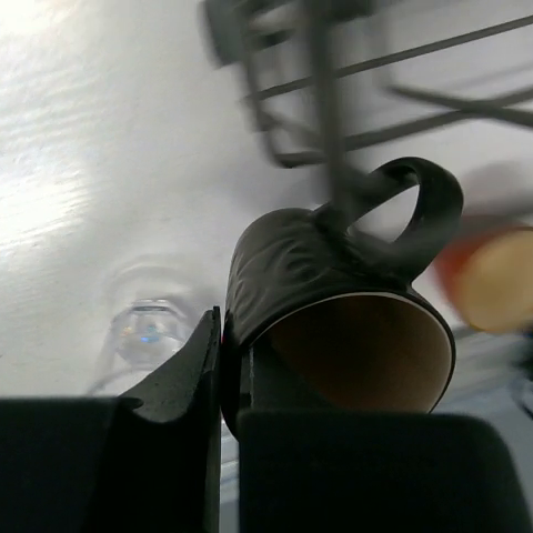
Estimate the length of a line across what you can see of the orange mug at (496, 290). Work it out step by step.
Physical span ≈ 6.2 cm
Endpoints: (490, 331), (507, 221)
Span in pixels = √((507 - 490)² + (331 - 221)²) = 111 px
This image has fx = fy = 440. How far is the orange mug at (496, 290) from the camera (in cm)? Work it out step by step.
Depth = focal length · physical span / span in pixels = 440 · 6.2 / 111 = 24.6 cm
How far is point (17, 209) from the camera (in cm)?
21.8
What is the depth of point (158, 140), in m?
0.215
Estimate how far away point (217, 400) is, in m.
0.079
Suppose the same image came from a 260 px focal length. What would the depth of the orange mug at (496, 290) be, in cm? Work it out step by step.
Depth = focal length · physical span / span in pixels = 260 · 6.2 / 111 = 14.5 cm
